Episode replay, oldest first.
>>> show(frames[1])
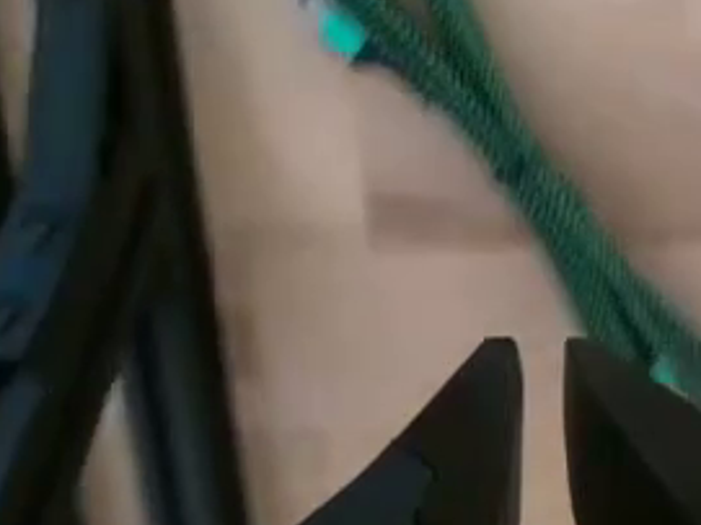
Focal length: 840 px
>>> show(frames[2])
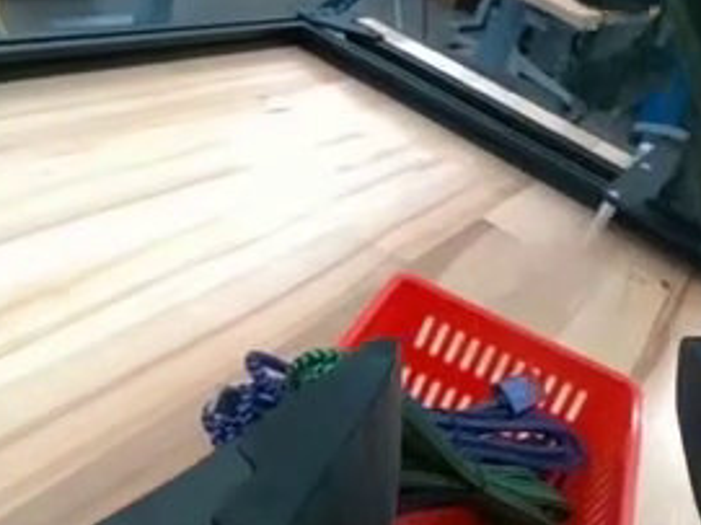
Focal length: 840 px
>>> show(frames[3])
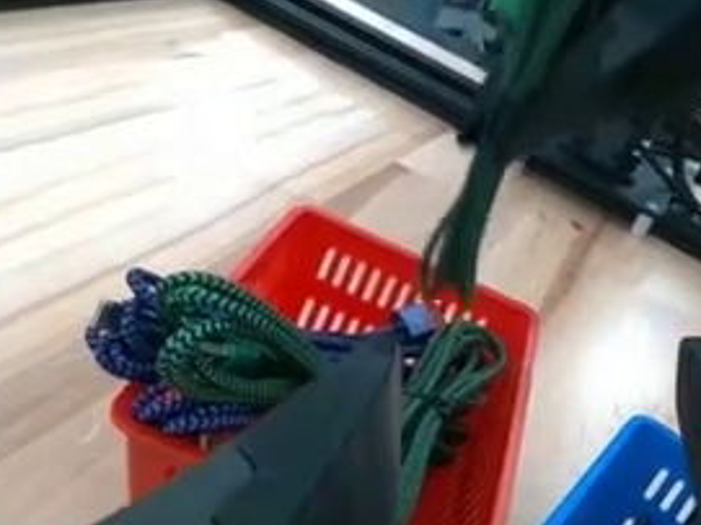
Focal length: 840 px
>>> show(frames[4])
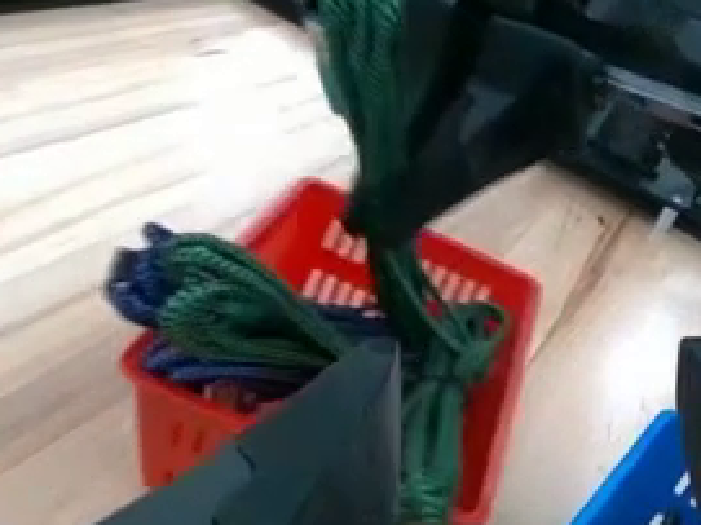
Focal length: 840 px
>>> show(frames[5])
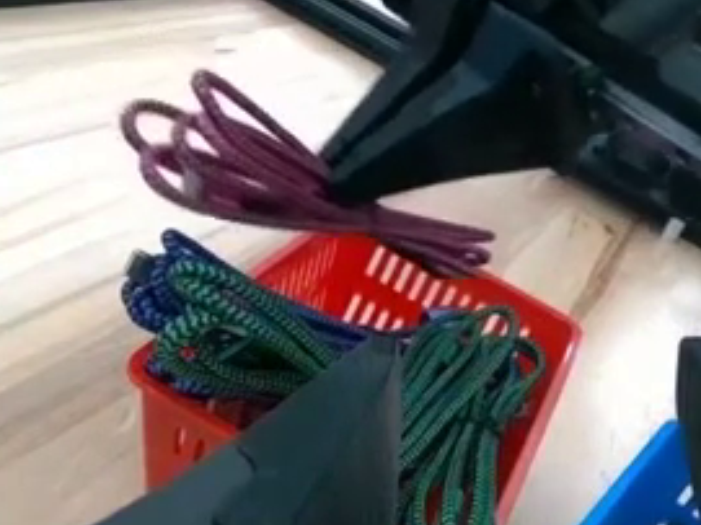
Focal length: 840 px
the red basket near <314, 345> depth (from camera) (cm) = 23
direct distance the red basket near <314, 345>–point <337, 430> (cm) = 15
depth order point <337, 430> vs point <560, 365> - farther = point <560, 365>
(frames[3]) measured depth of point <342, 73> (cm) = 68
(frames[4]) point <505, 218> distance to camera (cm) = 54
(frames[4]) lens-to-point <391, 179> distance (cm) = 25
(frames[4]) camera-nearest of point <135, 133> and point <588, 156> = point <135, 133>
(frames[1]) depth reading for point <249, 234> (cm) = 22
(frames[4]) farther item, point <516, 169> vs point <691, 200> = point <691, 200>
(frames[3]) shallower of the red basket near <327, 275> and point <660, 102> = point <660, 102>
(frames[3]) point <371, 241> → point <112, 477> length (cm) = 13
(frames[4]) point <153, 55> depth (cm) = 57
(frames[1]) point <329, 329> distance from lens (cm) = 21
